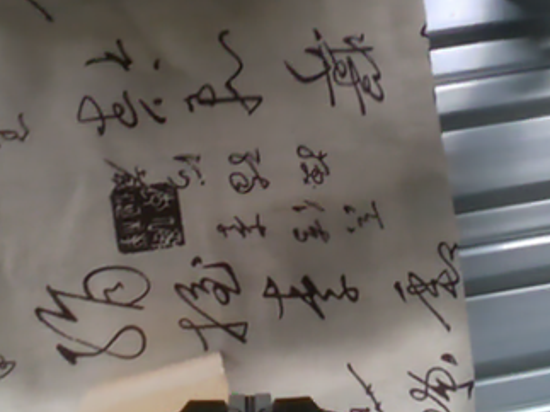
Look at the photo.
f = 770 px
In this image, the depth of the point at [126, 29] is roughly 0.351 m.
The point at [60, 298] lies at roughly 0.346 m from the camera.
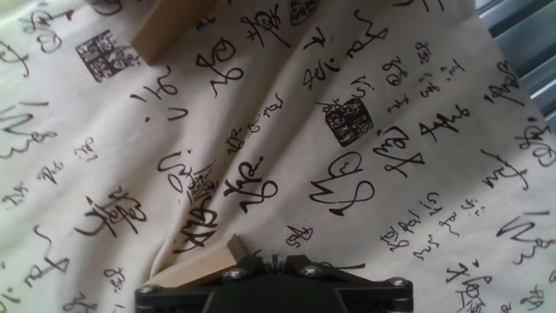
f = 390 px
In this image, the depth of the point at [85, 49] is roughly 0.293 m.
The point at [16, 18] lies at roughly 0.288 m from the camera.
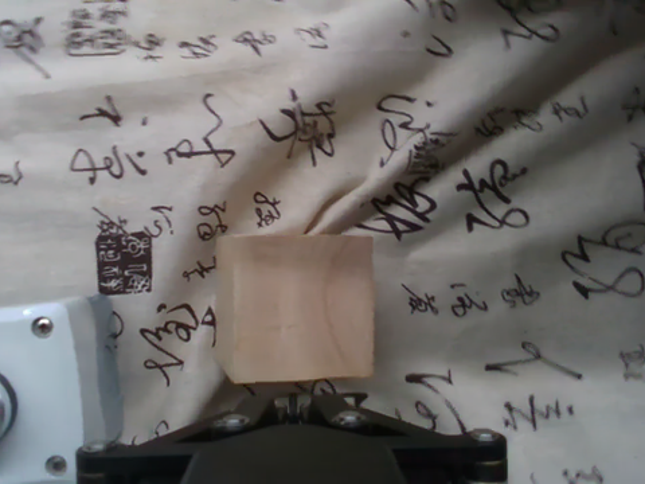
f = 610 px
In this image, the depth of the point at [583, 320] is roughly 0.331 m.
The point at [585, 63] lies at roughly 0.332 m from the camera.
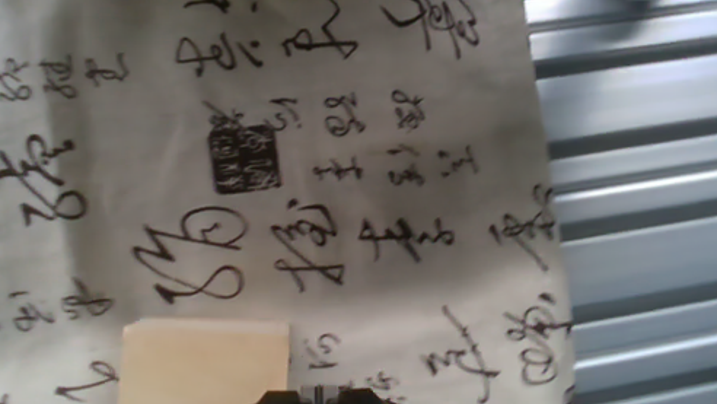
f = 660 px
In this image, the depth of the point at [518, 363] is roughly 0.305 m.
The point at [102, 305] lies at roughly 0.289 m from the camera.
